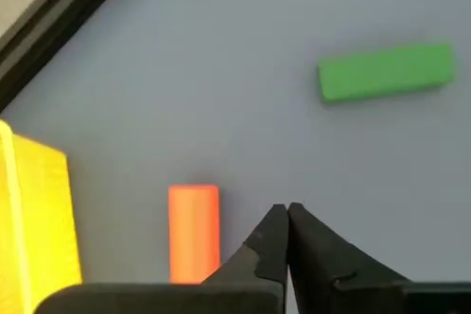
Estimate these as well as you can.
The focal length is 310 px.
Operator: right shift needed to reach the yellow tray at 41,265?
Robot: no
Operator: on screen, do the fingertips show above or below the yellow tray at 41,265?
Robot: above
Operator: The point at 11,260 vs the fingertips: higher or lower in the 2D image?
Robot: lower
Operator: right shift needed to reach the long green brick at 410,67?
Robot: yes
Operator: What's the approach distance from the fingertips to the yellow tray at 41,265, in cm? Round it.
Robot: 5
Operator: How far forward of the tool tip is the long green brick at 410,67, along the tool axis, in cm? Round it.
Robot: 9
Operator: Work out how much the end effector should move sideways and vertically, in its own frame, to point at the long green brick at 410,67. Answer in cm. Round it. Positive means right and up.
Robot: 8, 5
